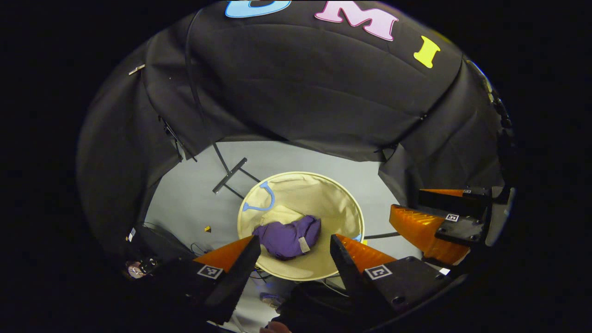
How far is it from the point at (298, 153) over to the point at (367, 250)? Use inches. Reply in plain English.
The point at (298, 153) and the point at (367, 250) sit about 34.6 inches from each other.
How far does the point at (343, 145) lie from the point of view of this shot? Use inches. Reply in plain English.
Seen from the camera, the point at (343, 145) lies at a depth of 37.1 inches.
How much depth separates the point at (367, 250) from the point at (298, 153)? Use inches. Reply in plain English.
Taking the point at (367, 250) as the reference, the point at (298, 153) is farther away by 33.7 inches.
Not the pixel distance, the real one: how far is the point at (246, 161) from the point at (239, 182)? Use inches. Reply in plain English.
As the crow flies, the point at (246, 161) to the point at (239, 182) is 6.4 inches.
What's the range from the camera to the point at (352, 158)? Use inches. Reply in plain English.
The depth of the point at (352, 158) is 39.1 inches.
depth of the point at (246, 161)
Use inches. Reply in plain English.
The distance from the camera to the point at (246, 161) is 34.6 inches.
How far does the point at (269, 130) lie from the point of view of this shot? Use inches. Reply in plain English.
The range from the camera to the point at (269, 130) is 34.2 inches.
